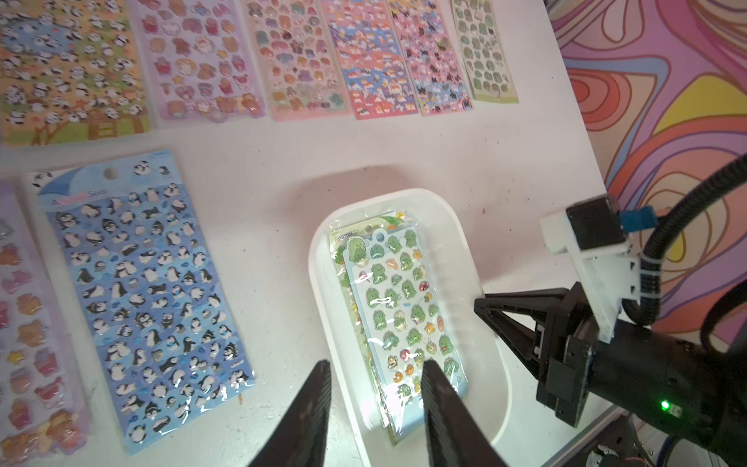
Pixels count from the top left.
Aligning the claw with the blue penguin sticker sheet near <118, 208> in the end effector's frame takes 9 inches to the left and 0 inches up.
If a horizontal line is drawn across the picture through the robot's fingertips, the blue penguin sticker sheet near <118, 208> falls above it.
